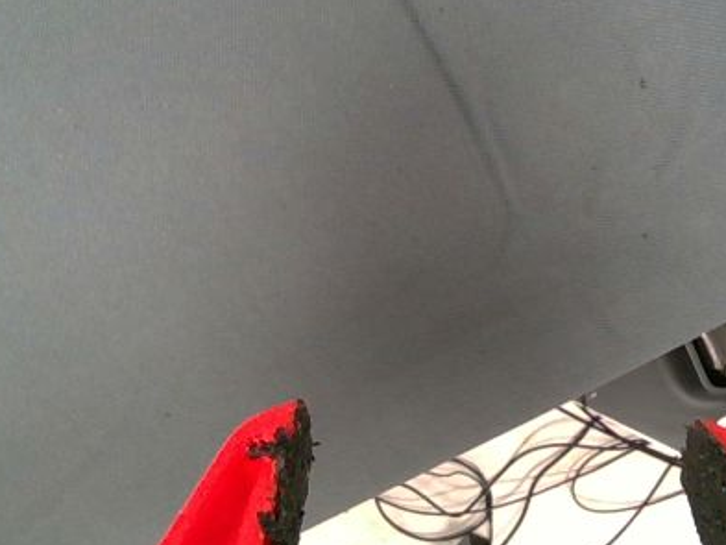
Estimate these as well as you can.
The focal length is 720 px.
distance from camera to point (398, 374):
226mm.
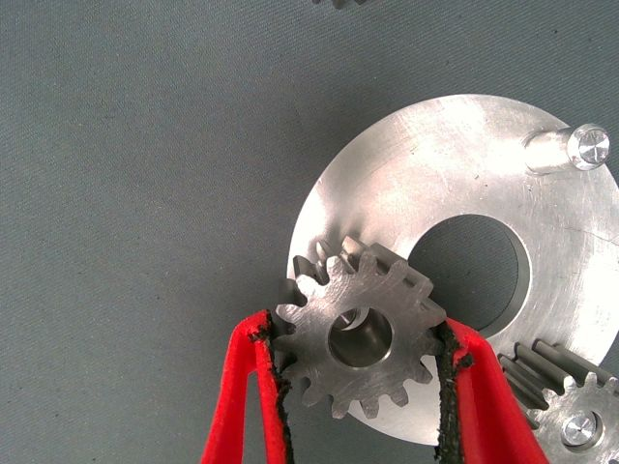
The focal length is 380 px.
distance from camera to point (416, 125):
131mm.
